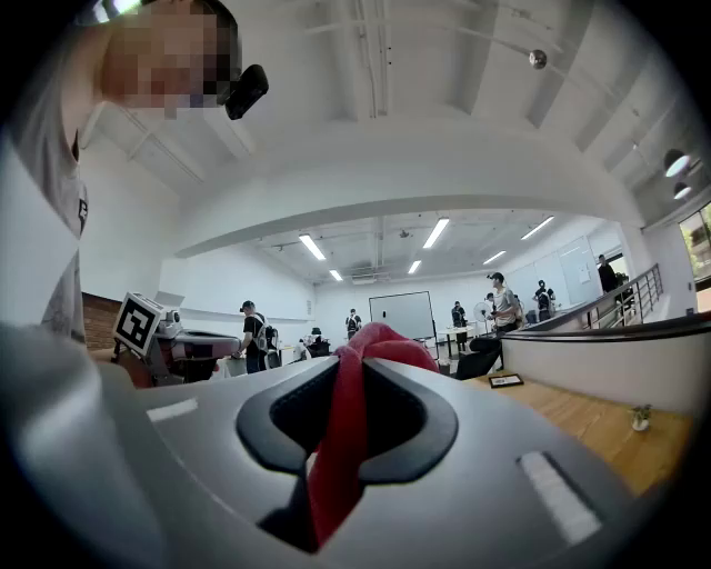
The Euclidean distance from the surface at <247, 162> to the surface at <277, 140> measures 0.49 metres.
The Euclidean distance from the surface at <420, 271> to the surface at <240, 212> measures 5.84 metres.
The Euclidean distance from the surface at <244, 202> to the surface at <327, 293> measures 5.06 metres.
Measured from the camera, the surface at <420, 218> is 4.21 metres away.
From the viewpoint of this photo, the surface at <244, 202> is 1.54 metres away.
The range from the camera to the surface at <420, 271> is 6.04 metres.
